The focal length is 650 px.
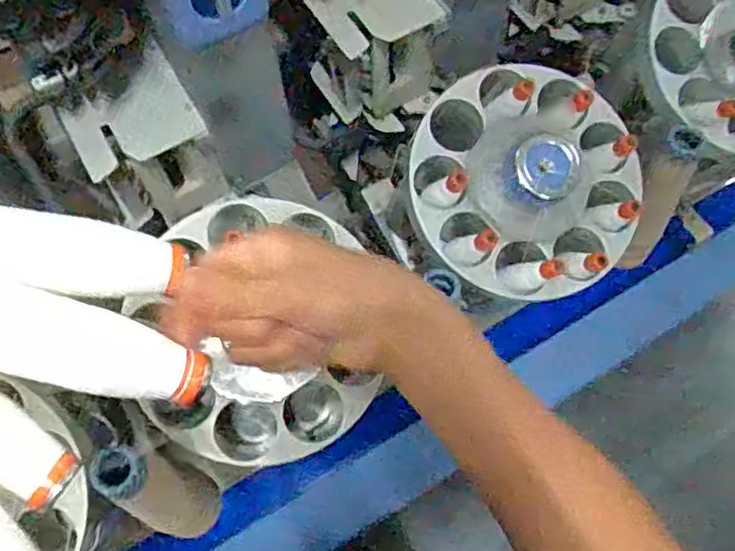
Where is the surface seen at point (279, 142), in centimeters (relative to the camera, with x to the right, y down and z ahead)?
(-10.9, -16.4, 80.7)

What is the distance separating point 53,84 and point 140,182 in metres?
0.182

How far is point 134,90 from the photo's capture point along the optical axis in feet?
2.378

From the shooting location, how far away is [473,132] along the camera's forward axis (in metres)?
0.664

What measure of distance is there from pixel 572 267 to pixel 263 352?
391 mm

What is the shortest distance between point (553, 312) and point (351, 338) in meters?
0.913

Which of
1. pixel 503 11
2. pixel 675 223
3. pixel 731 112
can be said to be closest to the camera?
pixel 731 112

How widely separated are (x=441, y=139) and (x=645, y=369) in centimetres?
131.9

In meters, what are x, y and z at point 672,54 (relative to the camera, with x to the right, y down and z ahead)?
(0.323, -0.234, 0.692)

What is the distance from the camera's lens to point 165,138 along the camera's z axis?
2.338ft

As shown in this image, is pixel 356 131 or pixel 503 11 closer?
pixel 503 11

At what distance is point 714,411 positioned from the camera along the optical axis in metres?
1.465

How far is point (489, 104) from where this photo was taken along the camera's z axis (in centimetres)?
68.7

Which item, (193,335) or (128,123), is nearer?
(193,335)

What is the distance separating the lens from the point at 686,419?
1.520 m

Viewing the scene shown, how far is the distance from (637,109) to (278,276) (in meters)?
0.538

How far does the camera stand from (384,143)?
93.2cm

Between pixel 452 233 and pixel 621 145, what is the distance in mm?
187

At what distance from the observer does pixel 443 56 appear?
0.837m

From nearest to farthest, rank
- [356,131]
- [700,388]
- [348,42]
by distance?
[348,42] < [356,131] < [700,388]

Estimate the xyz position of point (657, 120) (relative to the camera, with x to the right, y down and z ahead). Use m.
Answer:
(0.302, -0.161, 0.680)

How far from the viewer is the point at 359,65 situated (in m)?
0.827

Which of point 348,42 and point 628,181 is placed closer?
point 628,181
